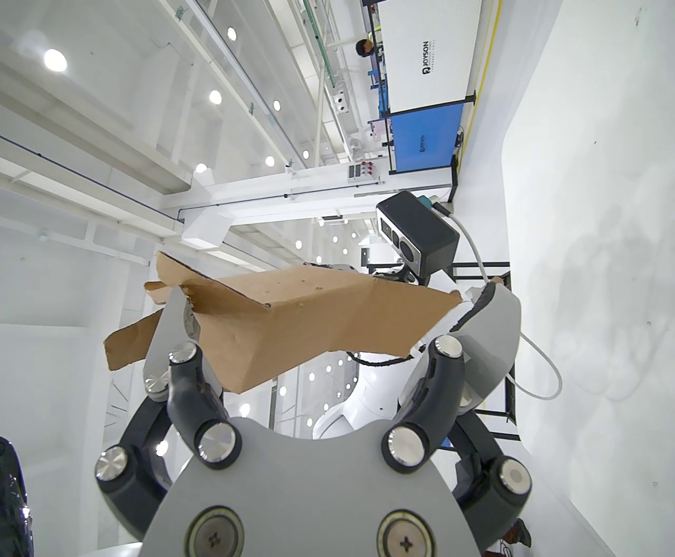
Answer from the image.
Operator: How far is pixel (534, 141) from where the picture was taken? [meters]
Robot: Approximately 0.355 meters.
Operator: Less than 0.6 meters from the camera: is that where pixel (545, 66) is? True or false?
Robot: True.
